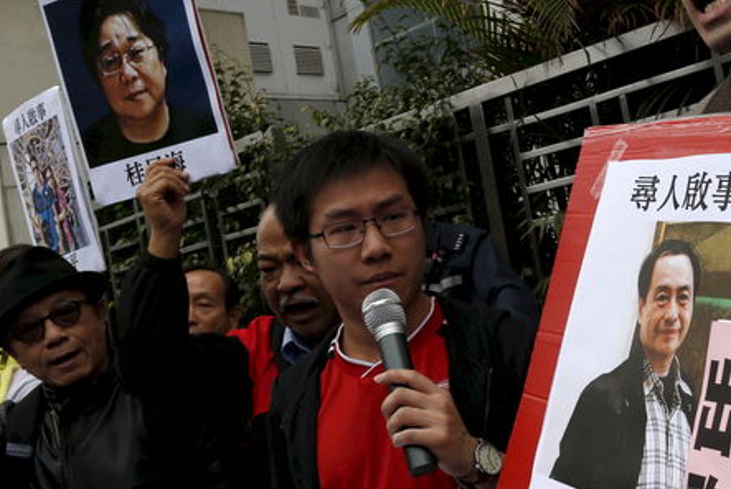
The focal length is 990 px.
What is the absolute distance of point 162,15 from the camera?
10.3 feet

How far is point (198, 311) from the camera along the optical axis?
419 centimetres

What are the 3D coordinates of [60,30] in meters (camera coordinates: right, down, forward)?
(-0.99, -0.70, 3.36)

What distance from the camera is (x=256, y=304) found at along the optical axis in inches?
234

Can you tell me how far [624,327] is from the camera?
140 cm

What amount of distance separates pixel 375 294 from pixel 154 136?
1580 mm

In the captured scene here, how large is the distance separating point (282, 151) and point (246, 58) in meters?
7.37

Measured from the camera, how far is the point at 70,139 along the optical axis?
4.21 metres

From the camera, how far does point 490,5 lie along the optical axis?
4.83 meters

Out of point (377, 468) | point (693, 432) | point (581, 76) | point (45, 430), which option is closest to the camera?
point (693, 432)

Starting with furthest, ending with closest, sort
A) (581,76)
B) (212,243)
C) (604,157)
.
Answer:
(212,243), (581,76), (604,157)

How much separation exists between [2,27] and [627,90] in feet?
30.1

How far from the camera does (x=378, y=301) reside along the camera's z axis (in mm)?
1819

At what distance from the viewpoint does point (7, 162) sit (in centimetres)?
1090

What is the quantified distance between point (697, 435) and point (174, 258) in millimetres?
1821

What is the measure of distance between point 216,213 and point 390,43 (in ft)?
5.01

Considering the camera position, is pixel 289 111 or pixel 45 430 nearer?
pixel 45 430

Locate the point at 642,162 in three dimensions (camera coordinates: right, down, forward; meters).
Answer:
(0.41, -0.12, 1.44)

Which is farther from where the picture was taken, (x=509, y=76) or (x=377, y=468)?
(x=509, y=76)

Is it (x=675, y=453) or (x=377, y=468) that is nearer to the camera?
(x=675, y=453)

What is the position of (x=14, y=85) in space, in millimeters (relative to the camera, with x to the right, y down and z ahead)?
(-3818, -1746, 11253)

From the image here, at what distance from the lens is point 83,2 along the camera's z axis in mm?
3286

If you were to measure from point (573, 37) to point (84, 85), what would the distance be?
2005 mm
